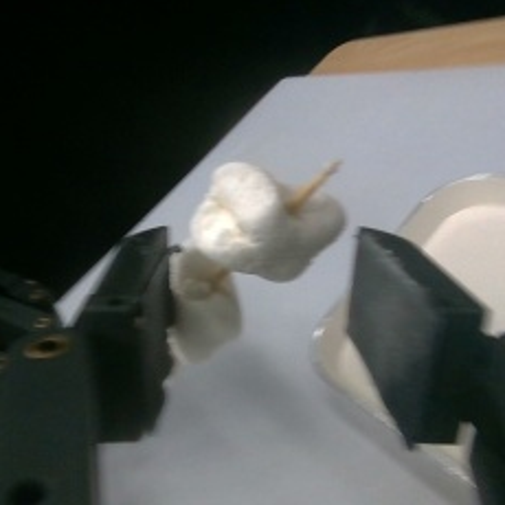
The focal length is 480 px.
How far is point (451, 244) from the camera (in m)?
0.272
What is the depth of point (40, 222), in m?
1.141
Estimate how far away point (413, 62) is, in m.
0.472
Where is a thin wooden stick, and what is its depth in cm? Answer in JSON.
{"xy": [295, 205], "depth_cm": 8.7}
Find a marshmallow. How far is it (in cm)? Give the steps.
Pixel: (257, 238)
Endpoints: (203, 202), (322, 248)
Apparent size = √((322 − 203)² + (248 − 202)²) = 128 px
Actual size ≈ 2.5 cm
Depth = focal length × actual size ÷ apparent size = 480 × 2.5 ÷ 128 = 9.4 cm
